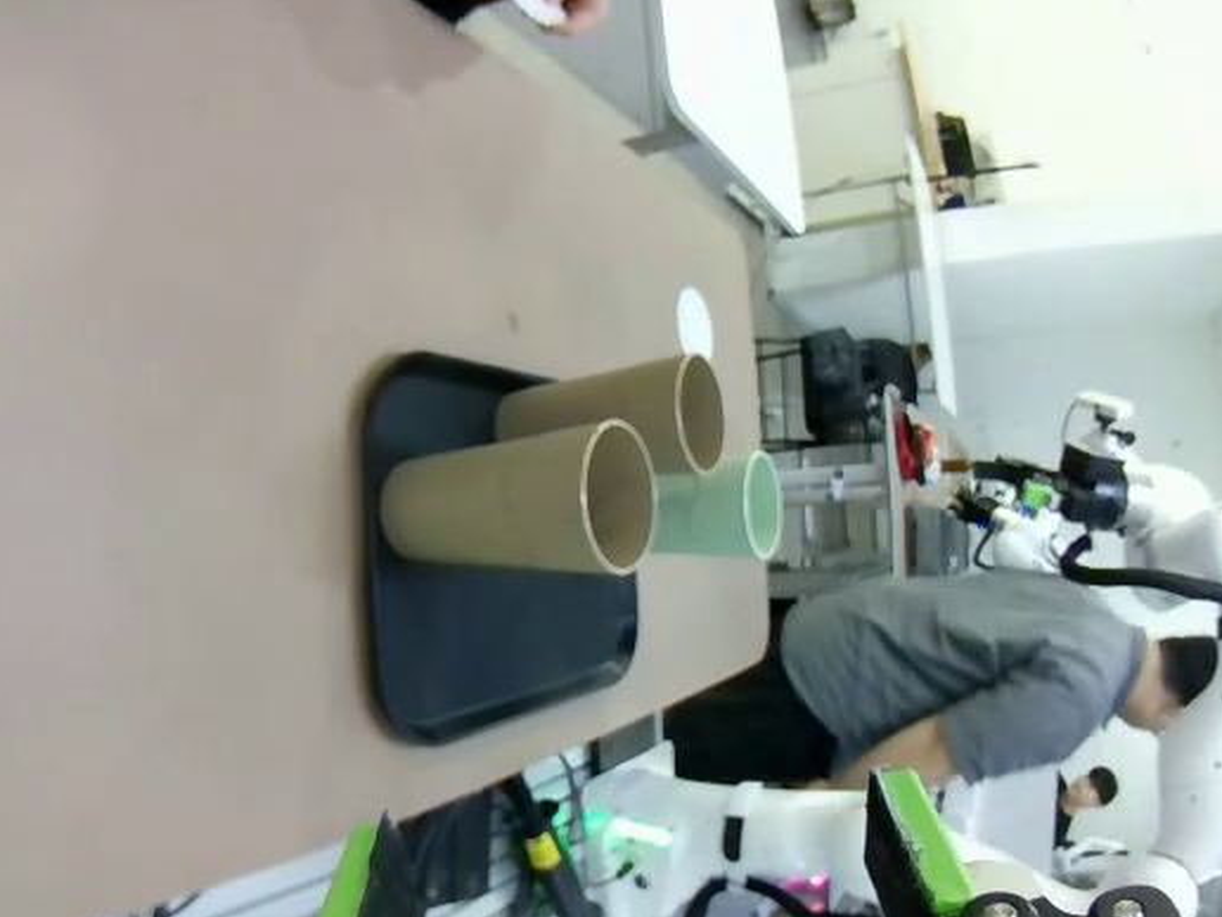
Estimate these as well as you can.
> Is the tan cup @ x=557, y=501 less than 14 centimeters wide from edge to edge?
yes
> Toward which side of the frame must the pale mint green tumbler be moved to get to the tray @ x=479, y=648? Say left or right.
left
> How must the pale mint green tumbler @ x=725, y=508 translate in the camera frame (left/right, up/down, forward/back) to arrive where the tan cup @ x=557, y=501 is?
11.9 centimeters left, 0.9 centimeters up, 19.7 centimeters back
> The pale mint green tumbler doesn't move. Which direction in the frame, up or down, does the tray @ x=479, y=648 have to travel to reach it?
up
